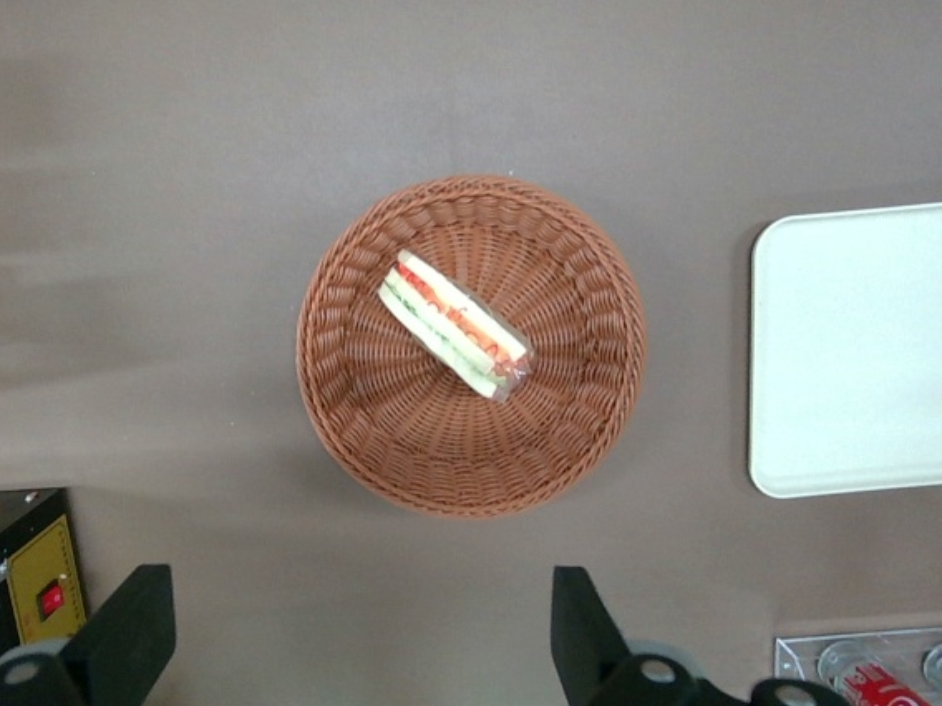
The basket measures 29.0 centimeters across.
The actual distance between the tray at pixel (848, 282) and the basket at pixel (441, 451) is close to 40.0 centimeters.
